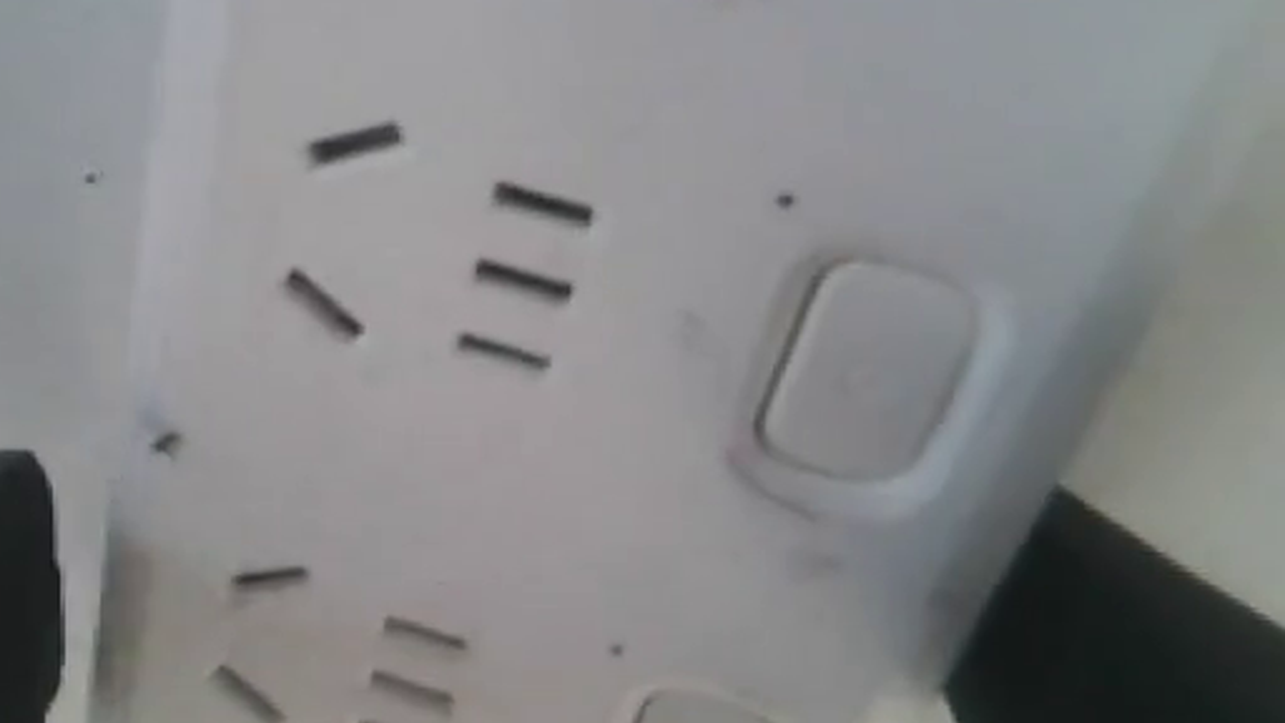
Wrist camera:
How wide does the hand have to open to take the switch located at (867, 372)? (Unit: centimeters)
Approximately 1.2 cm
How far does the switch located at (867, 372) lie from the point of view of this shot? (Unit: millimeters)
Approximately 85 mm
